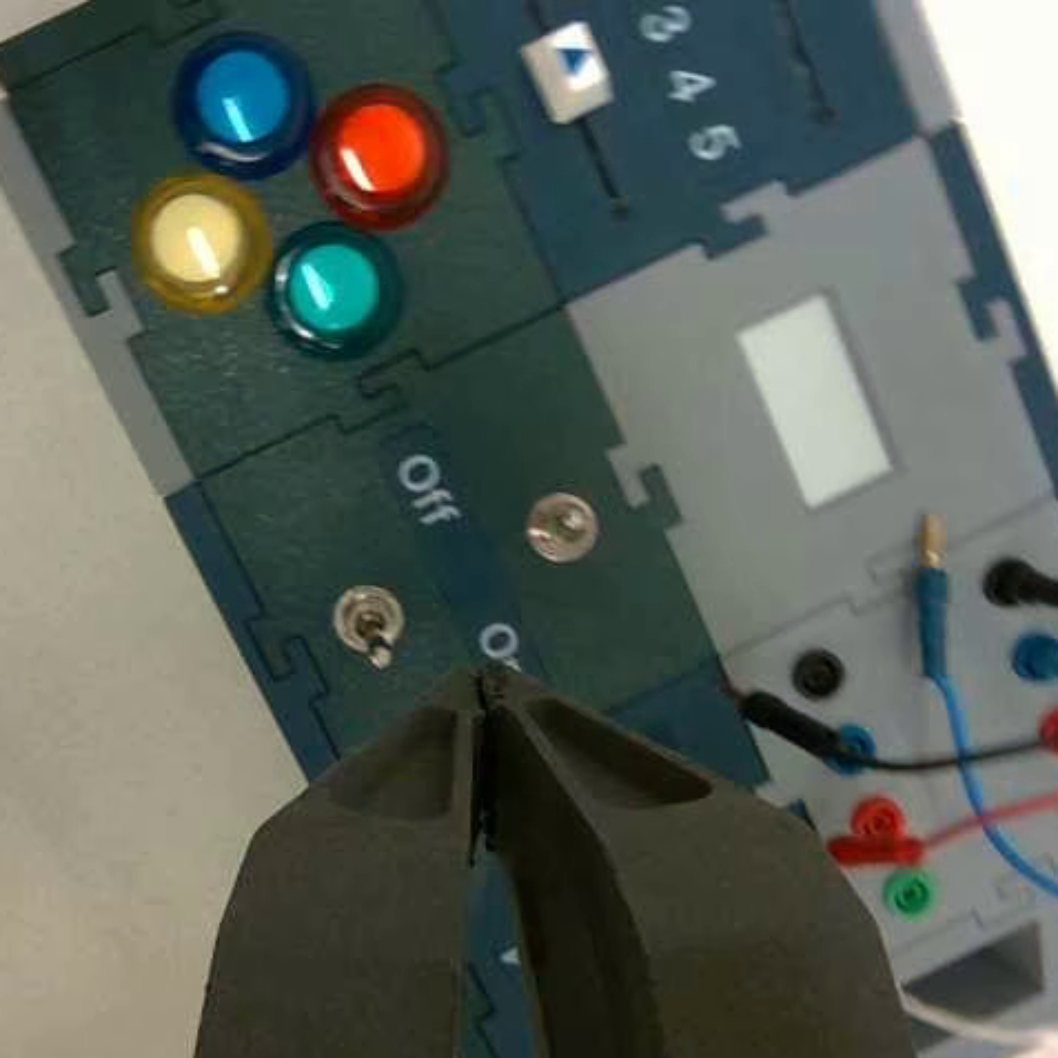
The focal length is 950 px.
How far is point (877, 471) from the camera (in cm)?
24.0
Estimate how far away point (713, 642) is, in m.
0.242
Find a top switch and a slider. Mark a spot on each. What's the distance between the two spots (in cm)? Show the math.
Top switch: at (564, 531), depth: about 23.5 cm
Slider: at (573, 67), depth: about 20.8 cm
Difference in the image plane: about 10.3 cm
Depth difference = 23.5 - 20.8 = 2.7 cm
Straight-line distance = sqrt(difference in the image plane^2 + depth difference^2) = sqrt(10.3^2 + 2.7^2) = 10.6 cm
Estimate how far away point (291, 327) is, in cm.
21.9
